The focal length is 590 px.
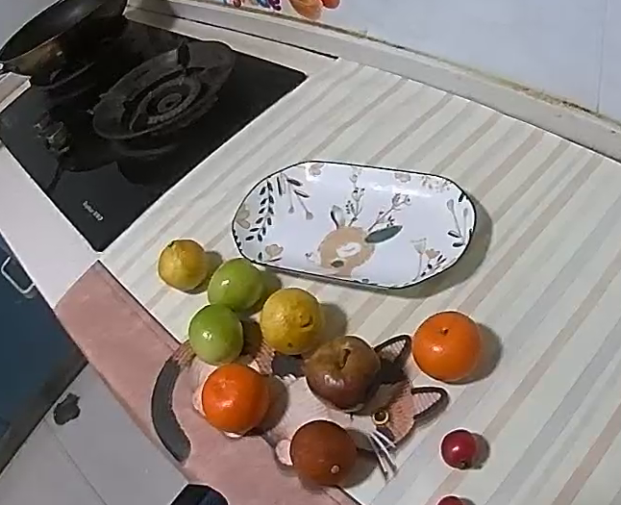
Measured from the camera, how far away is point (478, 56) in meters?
0.707

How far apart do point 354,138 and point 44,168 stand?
1.874 feet

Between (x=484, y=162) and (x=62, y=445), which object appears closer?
(x=484, y=162)

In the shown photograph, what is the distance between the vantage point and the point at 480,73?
723mm

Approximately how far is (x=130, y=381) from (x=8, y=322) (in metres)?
1.033

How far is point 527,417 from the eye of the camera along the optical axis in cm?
47.1

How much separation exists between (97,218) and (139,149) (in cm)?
13.2

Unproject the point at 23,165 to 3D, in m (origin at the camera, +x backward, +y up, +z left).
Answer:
(-1.017, 0.169, 0.547)

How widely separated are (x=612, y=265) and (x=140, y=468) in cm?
131.2

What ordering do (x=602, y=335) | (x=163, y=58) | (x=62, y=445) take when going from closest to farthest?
(x=602, y=335)
(x=163, y=58)
(x=62, y=445)

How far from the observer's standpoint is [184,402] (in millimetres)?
590

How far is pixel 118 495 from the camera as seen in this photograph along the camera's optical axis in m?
1.426

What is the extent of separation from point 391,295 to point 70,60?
86.4cm

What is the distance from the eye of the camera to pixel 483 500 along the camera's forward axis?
43.9 centimetres

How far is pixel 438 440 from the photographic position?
1.589 ft

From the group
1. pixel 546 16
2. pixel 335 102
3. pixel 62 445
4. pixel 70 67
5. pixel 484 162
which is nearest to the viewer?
pixel 546 16

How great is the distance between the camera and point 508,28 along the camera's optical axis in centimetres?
63.7

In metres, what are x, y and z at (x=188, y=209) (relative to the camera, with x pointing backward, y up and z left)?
(-0.776, 0.058, 0.162)

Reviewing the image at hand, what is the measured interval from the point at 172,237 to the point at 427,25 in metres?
0.423

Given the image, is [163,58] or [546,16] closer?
[546,16]

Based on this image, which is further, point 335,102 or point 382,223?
point 335,102

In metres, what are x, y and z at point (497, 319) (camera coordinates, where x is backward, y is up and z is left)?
(-0.541, -0.063, -0.176)

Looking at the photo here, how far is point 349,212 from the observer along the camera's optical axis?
67.7 cm
